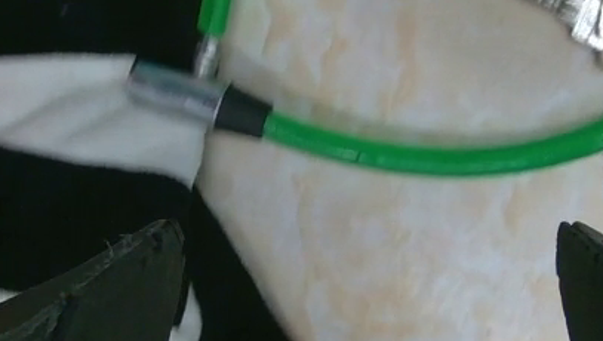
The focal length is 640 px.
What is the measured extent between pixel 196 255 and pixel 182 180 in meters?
0.040

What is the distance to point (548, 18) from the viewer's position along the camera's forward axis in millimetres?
244

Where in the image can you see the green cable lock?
(471, 157)

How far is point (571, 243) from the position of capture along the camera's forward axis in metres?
0.135

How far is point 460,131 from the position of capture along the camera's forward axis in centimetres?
26.3

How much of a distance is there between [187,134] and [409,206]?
99 millimetres

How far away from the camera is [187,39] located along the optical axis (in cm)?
27.0

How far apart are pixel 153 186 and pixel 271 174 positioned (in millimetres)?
54

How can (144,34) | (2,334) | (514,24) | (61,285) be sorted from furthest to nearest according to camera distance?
(144,34) > (514,24) > (61,285) > (2,334)

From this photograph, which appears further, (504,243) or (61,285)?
(504,243)

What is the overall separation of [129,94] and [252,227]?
81 millimetres

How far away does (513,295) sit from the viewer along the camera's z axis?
0.886ft

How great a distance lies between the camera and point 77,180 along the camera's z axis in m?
0.259

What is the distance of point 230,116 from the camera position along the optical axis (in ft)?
0.875

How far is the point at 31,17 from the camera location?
0.255 meters

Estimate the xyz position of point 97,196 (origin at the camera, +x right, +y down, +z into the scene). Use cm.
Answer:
(-7.9, 1.0, 25.9)

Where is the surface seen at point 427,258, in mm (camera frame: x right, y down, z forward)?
(56, 39, 278)

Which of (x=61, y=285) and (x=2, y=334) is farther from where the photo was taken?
(x=61, y=285)
